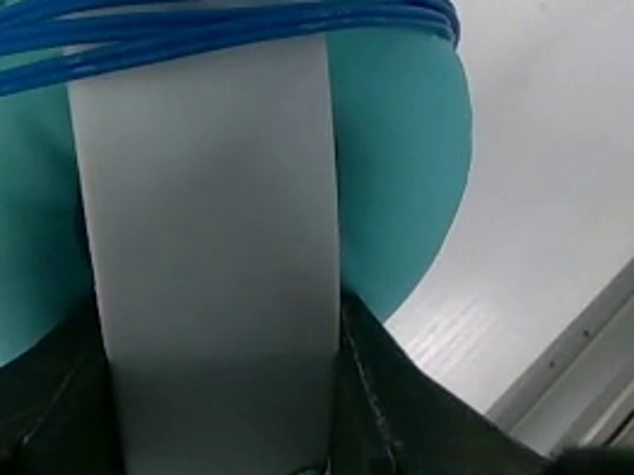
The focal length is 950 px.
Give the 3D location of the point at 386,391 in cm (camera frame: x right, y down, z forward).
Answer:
(0.7, 1.6, 9.9)

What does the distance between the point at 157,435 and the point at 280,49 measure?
0.168 ft

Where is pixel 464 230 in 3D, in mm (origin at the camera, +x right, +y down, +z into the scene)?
(65, -4, 426)

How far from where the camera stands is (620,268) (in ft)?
1.488

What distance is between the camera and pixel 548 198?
0.441m

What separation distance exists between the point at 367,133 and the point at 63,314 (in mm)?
48

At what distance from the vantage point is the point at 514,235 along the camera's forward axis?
43.4 centimetres

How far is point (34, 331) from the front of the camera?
127mm

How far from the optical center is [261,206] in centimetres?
11.0

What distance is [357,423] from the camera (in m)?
0.095

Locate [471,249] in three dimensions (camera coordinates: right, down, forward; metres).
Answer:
(0.068, 0.005, 0.427)

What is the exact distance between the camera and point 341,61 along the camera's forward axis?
11.8 cm

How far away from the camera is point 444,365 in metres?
0.421

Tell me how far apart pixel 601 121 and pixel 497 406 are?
142 millimetres

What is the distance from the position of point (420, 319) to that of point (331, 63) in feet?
1.011

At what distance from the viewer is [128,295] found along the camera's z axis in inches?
4.44
